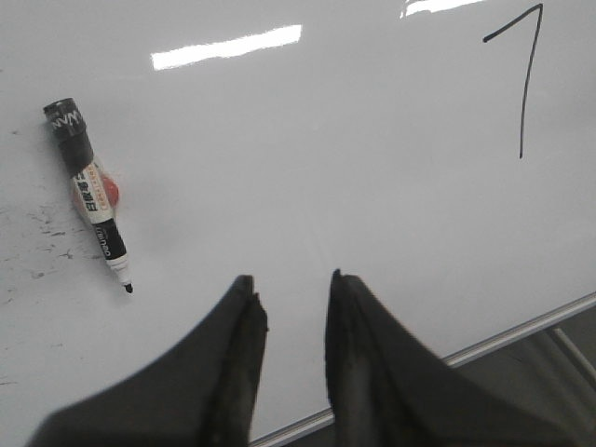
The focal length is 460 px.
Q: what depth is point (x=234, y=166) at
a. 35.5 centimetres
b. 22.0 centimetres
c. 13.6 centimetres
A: a
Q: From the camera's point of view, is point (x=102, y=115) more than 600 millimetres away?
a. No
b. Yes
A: a
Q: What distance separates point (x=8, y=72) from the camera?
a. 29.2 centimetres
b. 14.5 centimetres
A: a
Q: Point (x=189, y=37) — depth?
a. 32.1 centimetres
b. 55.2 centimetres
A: a
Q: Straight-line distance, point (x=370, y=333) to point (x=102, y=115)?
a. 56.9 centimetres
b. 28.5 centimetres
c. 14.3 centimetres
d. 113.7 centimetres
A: b
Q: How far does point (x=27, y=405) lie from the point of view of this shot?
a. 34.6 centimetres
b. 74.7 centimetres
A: a
